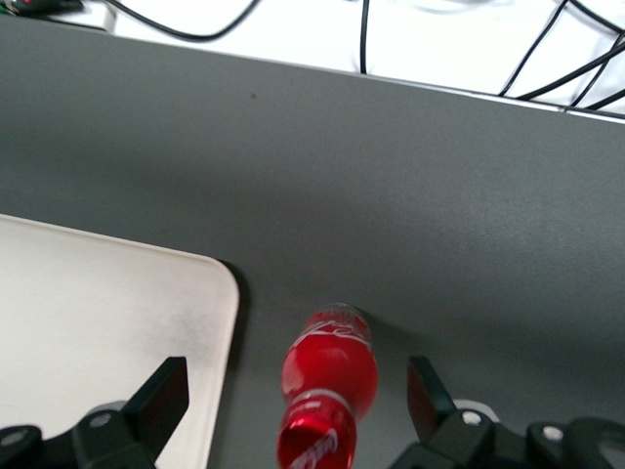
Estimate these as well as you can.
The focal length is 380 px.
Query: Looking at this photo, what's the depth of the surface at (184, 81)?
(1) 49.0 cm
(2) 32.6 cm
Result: 2
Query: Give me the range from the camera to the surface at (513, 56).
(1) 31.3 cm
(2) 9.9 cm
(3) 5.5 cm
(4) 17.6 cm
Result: 1
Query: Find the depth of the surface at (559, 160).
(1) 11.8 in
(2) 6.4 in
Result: 1
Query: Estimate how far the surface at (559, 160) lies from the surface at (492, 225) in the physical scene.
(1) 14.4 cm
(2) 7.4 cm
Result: 2
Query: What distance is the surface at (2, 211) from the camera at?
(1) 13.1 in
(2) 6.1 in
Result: 1
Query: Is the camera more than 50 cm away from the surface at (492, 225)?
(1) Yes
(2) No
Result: 2
